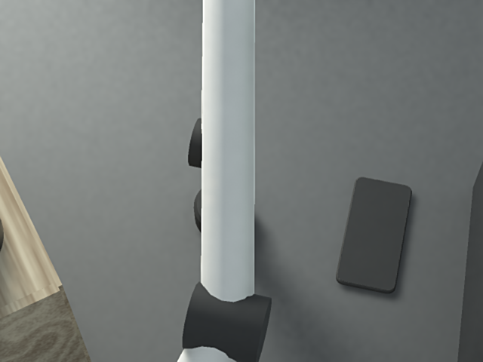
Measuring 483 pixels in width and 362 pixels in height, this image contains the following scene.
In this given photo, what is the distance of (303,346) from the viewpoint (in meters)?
1.17

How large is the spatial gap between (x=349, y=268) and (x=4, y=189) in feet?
1.63

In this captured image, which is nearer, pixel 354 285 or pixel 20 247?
pixel 20 247

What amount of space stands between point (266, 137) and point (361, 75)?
15.9 cm

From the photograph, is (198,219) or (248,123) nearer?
(248,123)

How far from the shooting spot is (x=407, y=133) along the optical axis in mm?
1308

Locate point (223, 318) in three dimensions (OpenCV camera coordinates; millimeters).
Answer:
(-14, 102, 764)

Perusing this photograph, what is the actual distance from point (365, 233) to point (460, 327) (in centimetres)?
15.5

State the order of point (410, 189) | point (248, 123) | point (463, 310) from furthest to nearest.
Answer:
point (410, 189) > point (463, 310) > point (248, 123)

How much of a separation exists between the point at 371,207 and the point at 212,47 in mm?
501

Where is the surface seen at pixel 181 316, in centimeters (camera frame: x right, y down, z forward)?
(-6.9, 15.5, 118.5)

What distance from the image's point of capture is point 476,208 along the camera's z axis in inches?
47.32

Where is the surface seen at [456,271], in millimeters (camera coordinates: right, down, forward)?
(253, 106, 1211)

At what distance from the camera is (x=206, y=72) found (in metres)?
0.80

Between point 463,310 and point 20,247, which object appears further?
point 463,310

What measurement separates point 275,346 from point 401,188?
25.5 centimetres

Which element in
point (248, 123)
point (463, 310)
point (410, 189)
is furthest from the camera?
point (410, 189)

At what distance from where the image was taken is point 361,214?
124.0 centimetres

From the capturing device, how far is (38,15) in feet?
4.62

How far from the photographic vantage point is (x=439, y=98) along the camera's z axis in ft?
4.38

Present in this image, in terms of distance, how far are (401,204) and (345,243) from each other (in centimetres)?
8.9

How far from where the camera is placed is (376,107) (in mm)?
1328

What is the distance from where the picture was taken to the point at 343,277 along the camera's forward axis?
119.9 centimetres
